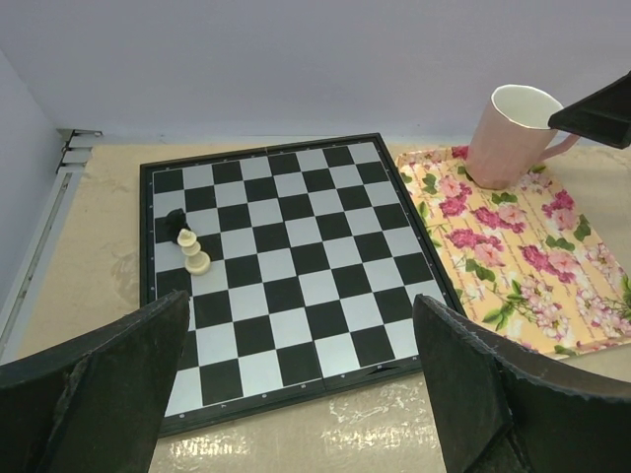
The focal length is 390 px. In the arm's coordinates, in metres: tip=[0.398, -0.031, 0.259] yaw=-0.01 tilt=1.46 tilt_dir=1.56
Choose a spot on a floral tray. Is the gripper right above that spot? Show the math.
Floral tray: at (533, 273)
Spot straight below the gripper: (301, 421)
Offset right in the image ≈ 0.263 m
Offset up in the image ≈ 0.157 m
Image right, in the arm's axes = (cos(yaw), sin(yaw)) = (cos(-0.01), sin(-0.01)) = (1.000, -0.010)
Image up, in the arm's axes = (-sin(yaw), cos(yaw)) = (0.010, 1.000)
Move = offset right · image right + offset up · image up = 0.263 · (1.000, -0.010) + 0.157 · (0.010, 1.000) = (0.265, 0.154) m
Target = tip + move = (0.398, -0.031) + (0.265, 0.154) = (0.663, 0.123) m
Length of the move = √(0.265² + 0.154²) = 0.306 m
Lined up (within 0.02 m)? 0.306 ≥ 0.02, so no
